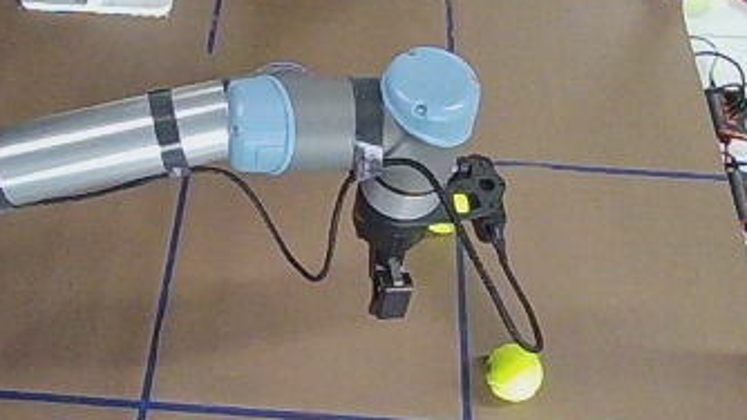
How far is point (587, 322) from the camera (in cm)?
108.5
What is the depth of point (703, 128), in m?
1.269
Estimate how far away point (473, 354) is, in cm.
105.6
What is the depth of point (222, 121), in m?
0.742
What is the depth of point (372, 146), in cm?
63.3
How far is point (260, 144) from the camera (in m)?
0.624
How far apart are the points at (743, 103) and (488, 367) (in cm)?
70.6
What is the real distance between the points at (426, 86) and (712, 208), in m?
0.766
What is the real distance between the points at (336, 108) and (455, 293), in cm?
55.8
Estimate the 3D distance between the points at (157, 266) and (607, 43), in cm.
82.1
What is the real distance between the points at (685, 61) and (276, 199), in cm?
71.9
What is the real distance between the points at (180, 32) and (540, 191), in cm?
63.8
